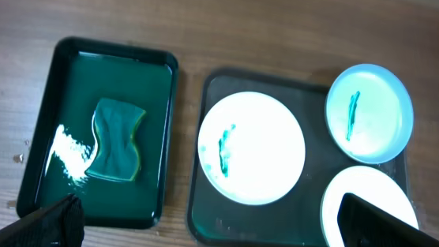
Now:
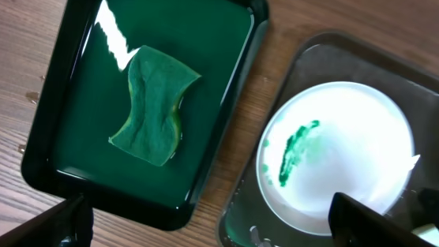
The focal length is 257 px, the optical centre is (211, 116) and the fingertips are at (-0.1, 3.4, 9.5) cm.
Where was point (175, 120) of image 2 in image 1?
[134, 144]
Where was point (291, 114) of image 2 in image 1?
[213, 122]
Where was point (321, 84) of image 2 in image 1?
[224, 97]
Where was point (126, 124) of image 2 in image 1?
[98, 155]
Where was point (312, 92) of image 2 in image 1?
[221, 104]
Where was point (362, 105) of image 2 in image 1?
[256, 105]
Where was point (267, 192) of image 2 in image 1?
[217, 185]
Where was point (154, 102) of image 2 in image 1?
[116, 133]
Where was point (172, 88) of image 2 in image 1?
[127, 121]
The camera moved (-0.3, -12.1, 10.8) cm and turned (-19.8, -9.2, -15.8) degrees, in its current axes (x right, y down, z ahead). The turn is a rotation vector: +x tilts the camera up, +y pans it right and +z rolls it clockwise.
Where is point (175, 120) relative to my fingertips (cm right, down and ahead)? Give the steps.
In image 1: (134, 144)
Lens distortion: small
With the camera's turn undone = (134, 144) rotated by (19.8, 9.2, 15.8) degrees = (183, 39)
Parallax in y = 39 - 120 = -81 px
Pixels from centre = 39 - 116 = -77 px
Depth = (focal length * move down - pixels from centre * move ahead) / parallax = (257 * (-12.1) - (-77) * 10.8) / (-81) = (-3109.7 - (-831.6)) / (-81) = -2278.1 / (-81) = 28.1 cm
Right of the camera = (x - centre x) * depth / focal length = (175 - 211) * 28.1 / 257 = -3.9 cm
Down from the camera = (y - centre y) * depth / focal length = (120 - 116) * 28.1 / 257 = 0.4 cm
Offset = (right, down, depth) - fingertips = (-3.9, 0.4, 28.1) - (-0.1, 3.4, 9.5) = (-3.8, -3.0, 18.6) cm
Between the fingers? no
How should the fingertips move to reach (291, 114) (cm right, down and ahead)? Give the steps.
In image 1: (213, 122)
Lens distortion: small
With the camera's turn undone = (213, 122) rotated by (19.8, 9.2, 15.8) degrees = (267, 37)
Parallax in y = 37 - 114 = -77 px
Pixels from centre = 37 - 116 = -79 px
Depth = (focal length * move down - pixels from centre * move ahead) / parallax = (257 * (-12.1) - (-79) * 10.8) / (-77) = (-3109.7 - (-853.2)) / (-77) = -2256.5 / (-77) = 29.3 cm
Right of the camera = (x - centre x) * depth / focal length = (291 - 211) * 29.3 / 257 = 9.1 cm
Down from the camera = (y - centre y) * depth / focal length = (114 - 116) * 29.3 / 257 = -0.2 cm
Offset = (right, down, depth) - fingertips = (9.1, -0.2, 29.3) - (-0.1, 3.4, 9.5) = (9.2, -3.6, 19.8) cm
Between the fingers? no
